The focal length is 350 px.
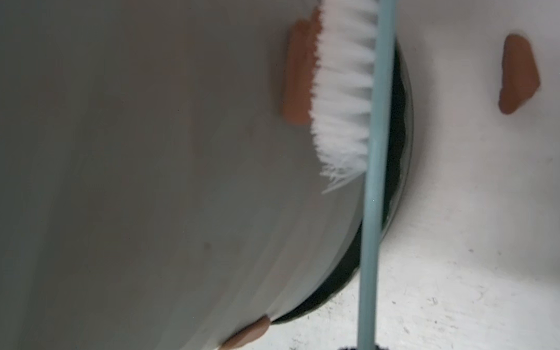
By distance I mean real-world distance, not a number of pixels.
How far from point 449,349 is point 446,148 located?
0.094 m

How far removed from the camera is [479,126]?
0.155 metres

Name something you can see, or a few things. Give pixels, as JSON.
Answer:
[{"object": "light blue brush", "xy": [380, 49]}, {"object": "wall", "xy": [177, 265]}]

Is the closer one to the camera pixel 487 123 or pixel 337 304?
pixel 487 123

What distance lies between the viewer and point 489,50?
153 millimetres

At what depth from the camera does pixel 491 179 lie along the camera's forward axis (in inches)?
5.93

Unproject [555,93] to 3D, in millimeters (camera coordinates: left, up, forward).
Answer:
(-123, 34, 134)

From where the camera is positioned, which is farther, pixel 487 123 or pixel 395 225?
pixel 395 225

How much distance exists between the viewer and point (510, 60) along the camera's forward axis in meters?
0.145

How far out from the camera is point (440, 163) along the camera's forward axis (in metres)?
0.167

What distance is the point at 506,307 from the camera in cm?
14.5

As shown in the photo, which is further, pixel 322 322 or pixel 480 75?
pixel 322 322

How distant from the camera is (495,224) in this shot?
149 millimetres

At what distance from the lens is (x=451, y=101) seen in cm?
16.4

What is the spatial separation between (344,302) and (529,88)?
0.470 feet

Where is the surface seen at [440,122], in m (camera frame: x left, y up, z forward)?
(-0.083, 0.026, 0.167)

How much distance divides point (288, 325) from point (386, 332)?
0.068 m

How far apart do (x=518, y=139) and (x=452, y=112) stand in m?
0.034
